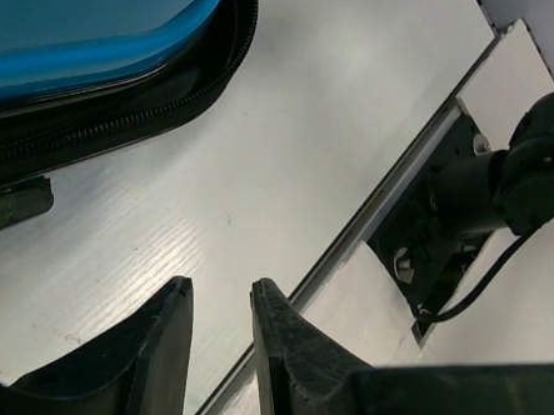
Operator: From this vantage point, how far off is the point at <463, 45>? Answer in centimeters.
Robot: Roughly 52.9 centimeters.
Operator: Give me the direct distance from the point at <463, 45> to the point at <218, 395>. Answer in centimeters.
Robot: Roughly 43.6 centimeters.
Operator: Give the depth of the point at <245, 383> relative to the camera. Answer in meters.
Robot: Roughly 0.295 meters.
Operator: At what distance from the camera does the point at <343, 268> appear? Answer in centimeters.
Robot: Roughly 36.4 centimeters.
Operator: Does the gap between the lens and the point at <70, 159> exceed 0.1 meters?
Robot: Yes.
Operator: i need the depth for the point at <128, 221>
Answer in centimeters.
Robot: Roughly 27.2 centimeters.
